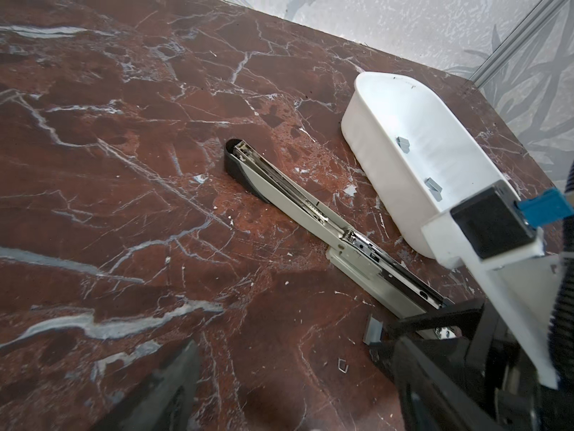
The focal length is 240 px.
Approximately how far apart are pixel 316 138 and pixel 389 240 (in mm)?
154

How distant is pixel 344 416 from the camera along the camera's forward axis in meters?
0.180

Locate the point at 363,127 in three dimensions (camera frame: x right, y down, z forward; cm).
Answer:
(9.5, -10.1, 29.3)

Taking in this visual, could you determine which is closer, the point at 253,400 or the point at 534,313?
the point at 534,313

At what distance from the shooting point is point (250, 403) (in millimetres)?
166

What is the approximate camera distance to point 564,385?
0.359 feet

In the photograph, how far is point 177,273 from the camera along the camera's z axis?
19.1cm

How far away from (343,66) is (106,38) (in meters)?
0.362

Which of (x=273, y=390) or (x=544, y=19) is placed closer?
(x=273, y=390)

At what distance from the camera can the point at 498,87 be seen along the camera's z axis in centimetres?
66.8

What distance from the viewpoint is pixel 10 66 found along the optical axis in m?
0.231

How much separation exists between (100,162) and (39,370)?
0.474 feet

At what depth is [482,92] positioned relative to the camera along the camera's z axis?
70.5 centimetres

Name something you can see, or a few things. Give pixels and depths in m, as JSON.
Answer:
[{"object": "white tub", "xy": [369, 124], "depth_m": 0.282}, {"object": "stapler", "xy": [309, 209], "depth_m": 0.229}, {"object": "single loose staple", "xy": [343, 365], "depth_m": 0.196}]

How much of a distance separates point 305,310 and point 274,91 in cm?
27.7

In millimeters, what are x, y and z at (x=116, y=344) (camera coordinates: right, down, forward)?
(-110, 77, 160)

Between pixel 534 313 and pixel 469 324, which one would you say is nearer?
pixel 534 313

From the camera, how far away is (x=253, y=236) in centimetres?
22.6
